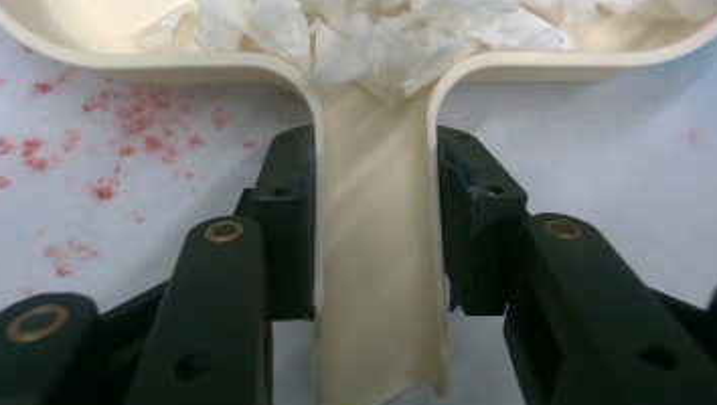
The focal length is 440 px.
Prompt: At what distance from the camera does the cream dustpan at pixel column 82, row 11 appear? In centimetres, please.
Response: 10.0 cm from the camera.

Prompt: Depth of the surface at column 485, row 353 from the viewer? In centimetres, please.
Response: Estimated at 11.0 cm.

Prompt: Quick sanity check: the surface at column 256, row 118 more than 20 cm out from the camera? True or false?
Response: False

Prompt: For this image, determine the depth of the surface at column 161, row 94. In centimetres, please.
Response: 10.9 cm from the camera.

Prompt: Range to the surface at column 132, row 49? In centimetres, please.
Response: Around 10.2 cm.

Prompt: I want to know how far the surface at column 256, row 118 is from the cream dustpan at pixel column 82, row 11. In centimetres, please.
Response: Around 4.7 cm.

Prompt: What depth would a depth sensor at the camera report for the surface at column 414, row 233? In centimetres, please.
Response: The surface at column 414, row 233 sits about 9.6 cm away.

